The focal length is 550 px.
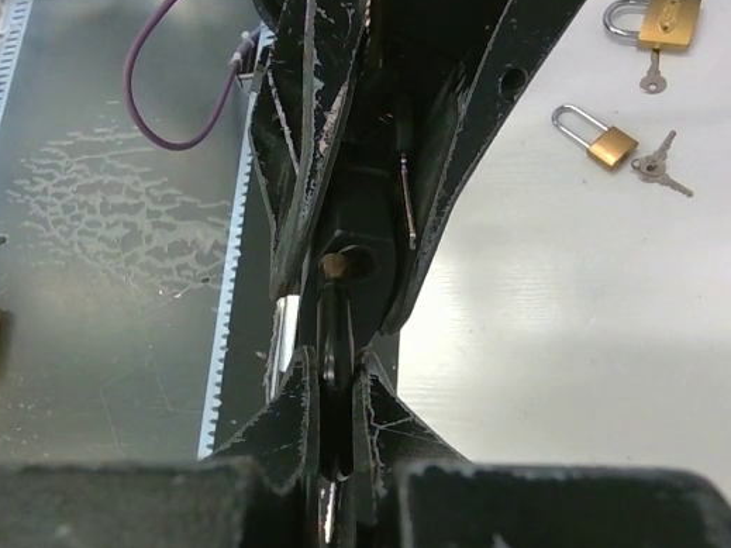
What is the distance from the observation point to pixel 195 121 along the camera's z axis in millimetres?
582

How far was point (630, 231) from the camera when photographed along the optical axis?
442 millimetres

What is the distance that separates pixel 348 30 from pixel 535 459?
1.171 feet

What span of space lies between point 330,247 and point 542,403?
324 millimetres

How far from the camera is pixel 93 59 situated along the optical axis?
2.126 ft

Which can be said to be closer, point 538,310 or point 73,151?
point 538,310

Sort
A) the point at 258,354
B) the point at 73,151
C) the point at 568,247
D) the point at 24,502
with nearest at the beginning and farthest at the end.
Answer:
1. the point at 24,502
2. the point at 568,247
3. the point at 258,354
4. the point at 73,151

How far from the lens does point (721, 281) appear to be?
416 millimetres

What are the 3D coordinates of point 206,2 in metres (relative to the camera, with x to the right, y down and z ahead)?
(-0.182, -0.310, 0.631)

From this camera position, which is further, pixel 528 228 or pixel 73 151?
pixel 73 151

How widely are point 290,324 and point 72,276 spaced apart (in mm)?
254

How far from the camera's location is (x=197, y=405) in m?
0.48

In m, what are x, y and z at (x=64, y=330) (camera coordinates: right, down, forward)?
(-0.306, 0.057, 0.544)

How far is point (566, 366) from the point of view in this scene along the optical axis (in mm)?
424

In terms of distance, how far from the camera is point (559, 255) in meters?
0.45

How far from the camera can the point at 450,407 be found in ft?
1.43

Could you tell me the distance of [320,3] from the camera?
0.14m

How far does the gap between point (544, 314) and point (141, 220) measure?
1.316 feet

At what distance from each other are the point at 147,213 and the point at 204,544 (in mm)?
577

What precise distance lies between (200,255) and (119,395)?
153 millimetres

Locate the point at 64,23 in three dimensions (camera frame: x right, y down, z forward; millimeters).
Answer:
(-376, -312, 681)

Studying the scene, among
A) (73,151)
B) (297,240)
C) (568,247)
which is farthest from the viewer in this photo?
(73,151)
